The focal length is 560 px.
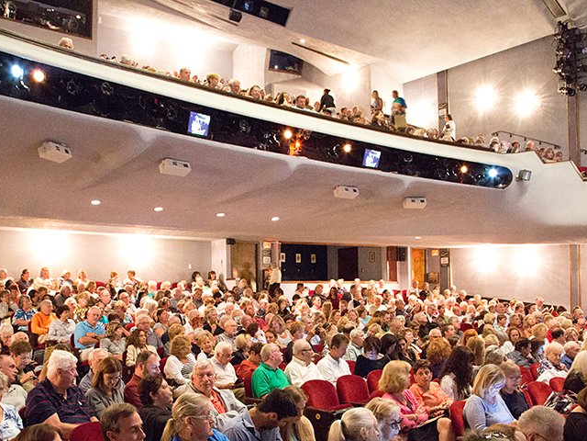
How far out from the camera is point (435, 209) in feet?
35.4

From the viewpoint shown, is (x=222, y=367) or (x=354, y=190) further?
(x=354, y=190)

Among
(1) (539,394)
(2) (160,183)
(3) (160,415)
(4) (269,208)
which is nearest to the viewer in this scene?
(3) (160,415)

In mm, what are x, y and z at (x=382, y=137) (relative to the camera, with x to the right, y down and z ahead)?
(1374, -1291, 8689)

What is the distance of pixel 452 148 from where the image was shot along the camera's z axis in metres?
9.56

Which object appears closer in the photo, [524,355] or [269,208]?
[524,355]

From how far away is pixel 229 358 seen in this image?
4.57 meters

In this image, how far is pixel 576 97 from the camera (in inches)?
553

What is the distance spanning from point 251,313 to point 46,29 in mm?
6094

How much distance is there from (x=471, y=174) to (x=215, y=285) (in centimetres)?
578

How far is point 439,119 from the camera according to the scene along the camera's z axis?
1652 centimetres

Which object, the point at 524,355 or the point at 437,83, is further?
the point at 437,83

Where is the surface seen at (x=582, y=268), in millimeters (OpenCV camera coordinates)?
(7922, 1318, 15368)

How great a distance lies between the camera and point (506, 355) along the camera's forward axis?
5906mm

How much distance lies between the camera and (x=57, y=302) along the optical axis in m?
8.47

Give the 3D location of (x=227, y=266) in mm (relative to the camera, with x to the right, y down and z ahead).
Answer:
(-1725, 1199, 14418)

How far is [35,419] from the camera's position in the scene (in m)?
3.20

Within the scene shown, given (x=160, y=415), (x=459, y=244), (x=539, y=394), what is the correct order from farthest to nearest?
(x=459, y=244) > (x=539, y=394) > (x=160, y=415)

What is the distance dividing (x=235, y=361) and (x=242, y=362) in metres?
0.41

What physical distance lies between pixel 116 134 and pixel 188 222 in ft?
16.6

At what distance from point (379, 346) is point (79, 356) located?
2.89 m

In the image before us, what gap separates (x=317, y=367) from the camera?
5194 millimetres

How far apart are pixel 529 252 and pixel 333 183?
10431mm
